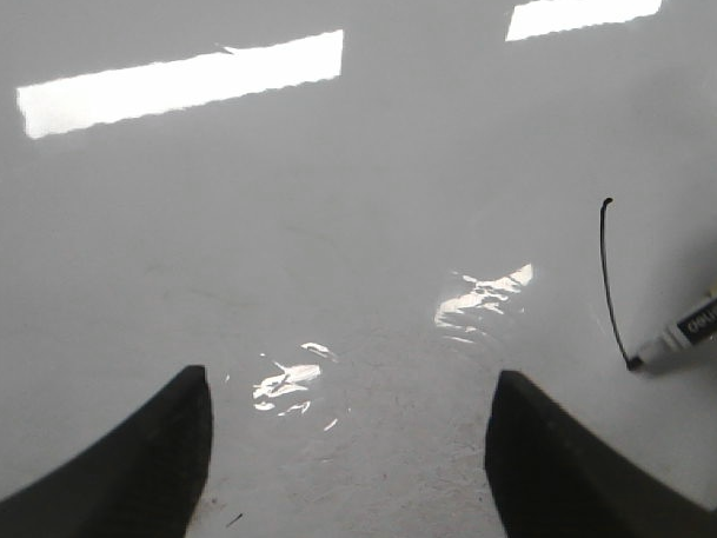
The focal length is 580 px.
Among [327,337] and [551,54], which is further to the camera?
[551,54]

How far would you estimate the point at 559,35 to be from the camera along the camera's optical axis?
328 mm

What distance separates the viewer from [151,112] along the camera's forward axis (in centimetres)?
22.7

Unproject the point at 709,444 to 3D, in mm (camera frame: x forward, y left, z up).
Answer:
(312, -183, -91)

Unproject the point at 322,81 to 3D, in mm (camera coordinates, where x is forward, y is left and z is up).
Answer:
(260, 17, 85)

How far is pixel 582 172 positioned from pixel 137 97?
22.6 centimetres

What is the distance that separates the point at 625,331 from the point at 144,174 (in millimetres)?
244

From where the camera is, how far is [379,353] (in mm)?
246

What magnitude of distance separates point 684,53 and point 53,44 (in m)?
0.361

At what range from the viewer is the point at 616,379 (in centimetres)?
29.5

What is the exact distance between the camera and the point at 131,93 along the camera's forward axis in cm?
22.5

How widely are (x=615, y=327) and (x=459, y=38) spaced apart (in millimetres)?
169

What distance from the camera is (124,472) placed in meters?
0.076

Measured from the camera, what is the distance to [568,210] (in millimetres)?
305

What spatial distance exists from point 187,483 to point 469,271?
7.65 inches

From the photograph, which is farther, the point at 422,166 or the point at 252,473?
the point at 422,166

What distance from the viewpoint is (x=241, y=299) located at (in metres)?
0.227

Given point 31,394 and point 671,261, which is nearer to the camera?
point 31,394

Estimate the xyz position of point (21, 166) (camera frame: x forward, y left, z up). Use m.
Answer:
(0.205, 0.119, 0.036)

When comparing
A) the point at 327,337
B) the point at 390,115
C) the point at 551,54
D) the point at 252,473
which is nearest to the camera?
the point at 252,473

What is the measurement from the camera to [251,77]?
0.810ft

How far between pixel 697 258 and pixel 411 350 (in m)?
0.195

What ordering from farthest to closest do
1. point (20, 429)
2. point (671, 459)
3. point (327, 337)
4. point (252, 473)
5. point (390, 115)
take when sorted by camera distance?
point (671, 459), point (390, 115), point (327, 337), point (252, 473), point (20, 429)
